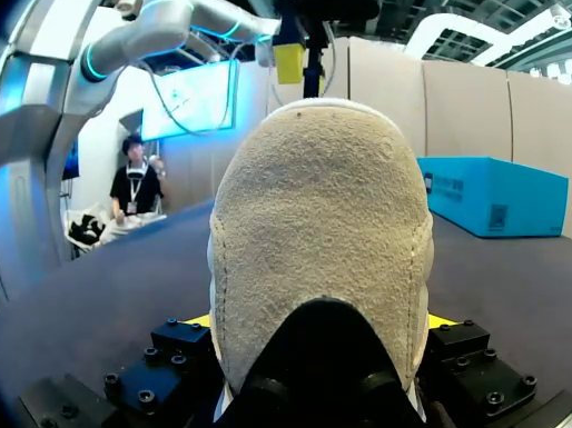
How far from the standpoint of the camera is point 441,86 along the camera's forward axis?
141.7cm

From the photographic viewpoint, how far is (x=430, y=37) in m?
2.618

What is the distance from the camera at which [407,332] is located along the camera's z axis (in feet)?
0.178

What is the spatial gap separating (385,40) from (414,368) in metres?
5.169

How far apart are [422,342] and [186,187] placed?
93.27 inches

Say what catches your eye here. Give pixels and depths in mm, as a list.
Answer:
- shoebox (490, 196): 278 mm

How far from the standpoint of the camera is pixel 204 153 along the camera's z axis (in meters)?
2.059

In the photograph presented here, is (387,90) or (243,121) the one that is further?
(243,121)

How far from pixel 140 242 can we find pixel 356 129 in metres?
0.379

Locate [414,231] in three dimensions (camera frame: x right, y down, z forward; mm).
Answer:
(36, 5, 58)

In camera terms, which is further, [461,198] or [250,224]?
[461,198]

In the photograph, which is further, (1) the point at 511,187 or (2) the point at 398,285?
(1) the point at 511,187

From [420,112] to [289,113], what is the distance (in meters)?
2.008

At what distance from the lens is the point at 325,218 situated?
0.059 meters

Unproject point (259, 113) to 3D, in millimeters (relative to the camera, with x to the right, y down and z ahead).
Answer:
(-253, -885, 1945)

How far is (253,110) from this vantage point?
1937mm

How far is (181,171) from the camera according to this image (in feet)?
7.026

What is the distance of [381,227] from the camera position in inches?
2.28
